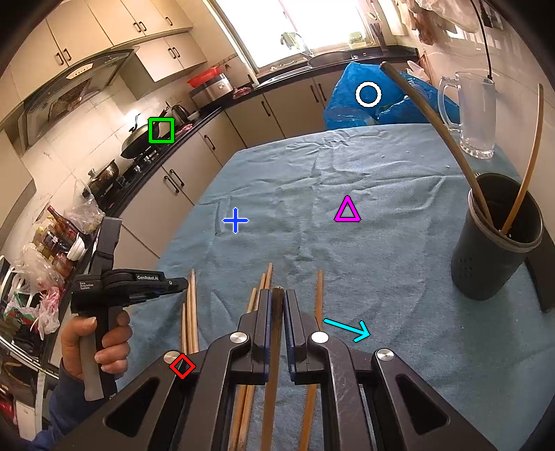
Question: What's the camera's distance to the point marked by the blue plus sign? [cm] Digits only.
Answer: 37.7

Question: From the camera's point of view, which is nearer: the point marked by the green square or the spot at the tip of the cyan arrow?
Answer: spot at the tip of the cyan arrow

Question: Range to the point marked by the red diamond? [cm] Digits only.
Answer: 6.1

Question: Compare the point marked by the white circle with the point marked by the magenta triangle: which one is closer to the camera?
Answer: point marked by the magenta triangle

